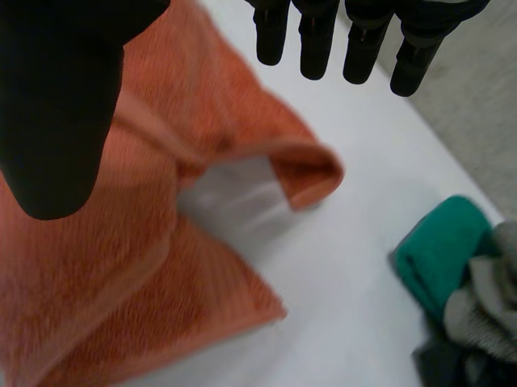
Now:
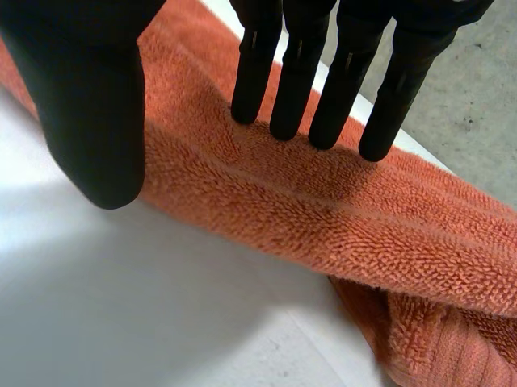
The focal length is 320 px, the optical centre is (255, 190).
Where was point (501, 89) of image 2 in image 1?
[459, 51]
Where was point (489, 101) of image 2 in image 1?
[449, 61]
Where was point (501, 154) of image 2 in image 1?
[450, 110]
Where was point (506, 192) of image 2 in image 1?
[449, 144]
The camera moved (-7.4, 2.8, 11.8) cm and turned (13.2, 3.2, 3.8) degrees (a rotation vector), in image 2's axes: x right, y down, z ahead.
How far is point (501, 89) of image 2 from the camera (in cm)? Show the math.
Same point in image 1: (459, 51)
Lens distortion: small
With the camera's turn undone = (459, 51) rotated by (-13.2, -3.2, -3.8) degrees = (415, 124)
Disparity in x = 415 - 501 = -86 px
Pixels from centre = 415 - 255 = 160 px
Depth = (focal length * move right - pixels from centre * move ahead) / disparity = (320 * (-7.4) - 160 * 11.8) / (-86) = (-2368 - 1888) / (-86) = -4256 / (-86) = 49.5 cm
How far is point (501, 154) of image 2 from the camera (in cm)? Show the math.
Same point in image 1: (450, 110)
Lens distortion: small
With the camera's turn undone = (450, 110) rotated by (-13.2, -3.2, -3.8) degrees = (417, 175)
Disparity in x = 417 - 501 = -84 px
Pixels from centre = 417 - 255 = 162 px
Depth = (focal length * move right - pixels from centre * move ahead) / disparity = (320 * (-7.4) - 162 * 11.8) / (-84) = (-2368 - 1911.6) / (-84) = -4279.6 / (-84) = 50.9 cm
